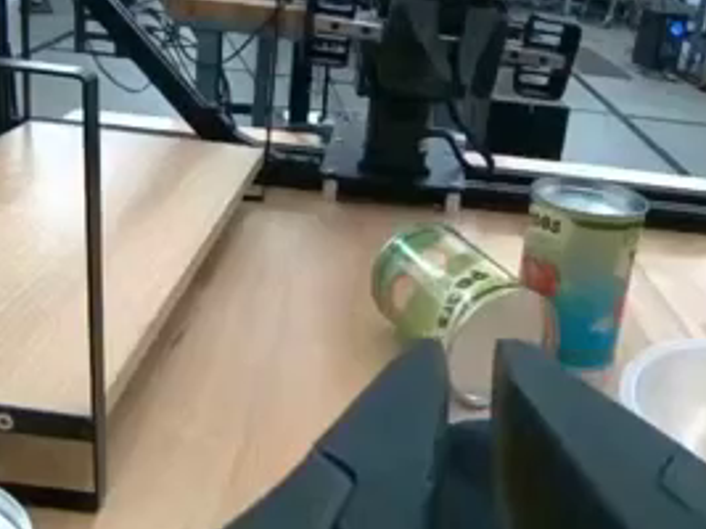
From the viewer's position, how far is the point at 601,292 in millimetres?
486

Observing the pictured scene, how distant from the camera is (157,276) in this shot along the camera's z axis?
45.7 cm

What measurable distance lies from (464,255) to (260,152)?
0.954ft

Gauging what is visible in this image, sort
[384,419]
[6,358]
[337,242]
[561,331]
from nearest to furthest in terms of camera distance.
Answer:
1. [384,419]
2. [6,358]
3. [561,331]
4. [337,242]

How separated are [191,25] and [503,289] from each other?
5.234 ft

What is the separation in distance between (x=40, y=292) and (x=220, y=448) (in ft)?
0.39

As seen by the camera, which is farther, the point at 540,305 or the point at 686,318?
the point at 686,318

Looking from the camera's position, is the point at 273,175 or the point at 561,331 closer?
the point at 561,331

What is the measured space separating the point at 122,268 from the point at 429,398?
15.66 inches

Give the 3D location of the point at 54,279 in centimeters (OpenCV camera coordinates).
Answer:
(-15.2, 0.7, 44.3)

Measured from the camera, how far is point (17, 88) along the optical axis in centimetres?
73.3

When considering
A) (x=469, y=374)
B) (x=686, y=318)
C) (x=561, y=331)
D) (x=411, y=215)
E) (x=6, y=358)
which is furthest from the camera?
(x=411, y=215)

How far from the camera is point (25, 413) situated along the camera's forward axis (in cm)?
33.8

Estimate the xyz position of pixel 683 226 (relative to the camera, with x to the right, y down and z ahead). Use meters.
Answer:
(0.299, -0.035, 0.760)

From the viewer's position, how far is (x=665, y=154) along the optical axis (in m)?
3.83

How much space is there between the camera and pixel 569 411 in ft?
0.27

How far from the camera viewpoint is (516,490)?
9.3 centimetres

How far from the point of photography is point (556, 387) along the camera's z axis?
89mm

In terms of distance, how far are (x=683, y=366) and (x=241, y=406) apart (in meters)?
0.22

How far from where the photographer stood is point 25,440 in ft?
1.16

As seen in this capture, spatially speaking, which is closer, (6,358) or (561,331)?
(6,358)

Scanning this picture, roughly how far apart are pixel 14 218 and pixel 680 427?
39.1 cm

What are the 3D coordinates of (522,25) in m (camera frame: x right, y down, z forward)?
(0.118, -0.167, 0.590)
